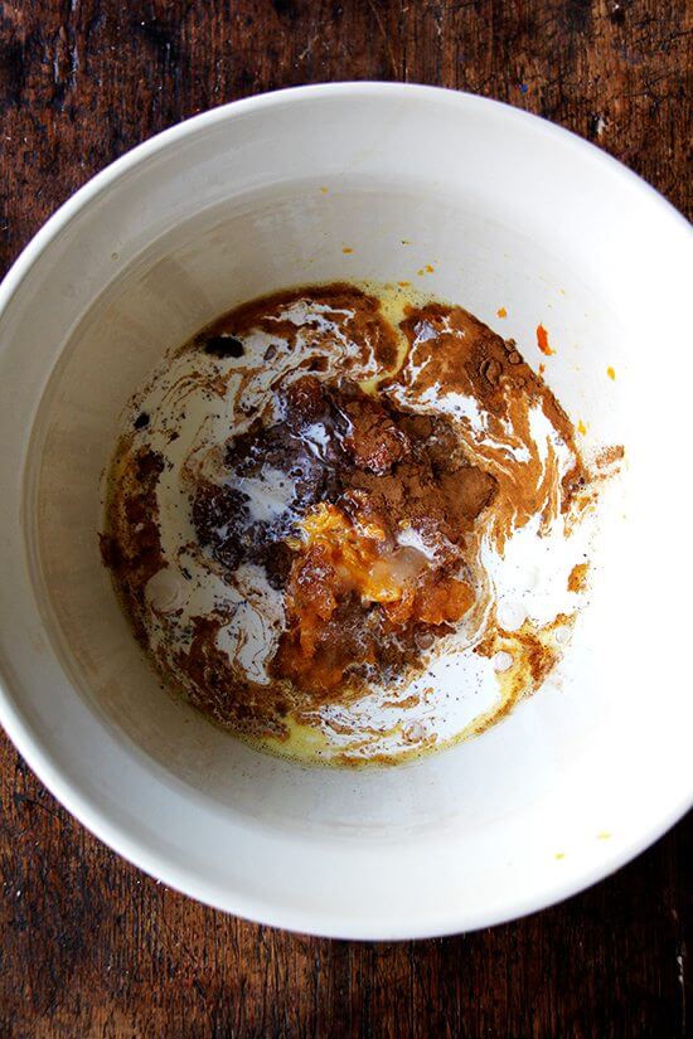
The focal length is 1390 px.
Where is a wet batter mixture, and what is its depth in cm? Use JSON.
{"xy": [350, 523], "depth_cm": 47.0}
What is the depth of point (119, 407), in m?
0.444
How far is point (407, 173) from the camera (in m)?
0.409
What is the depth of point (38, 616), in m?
0.405
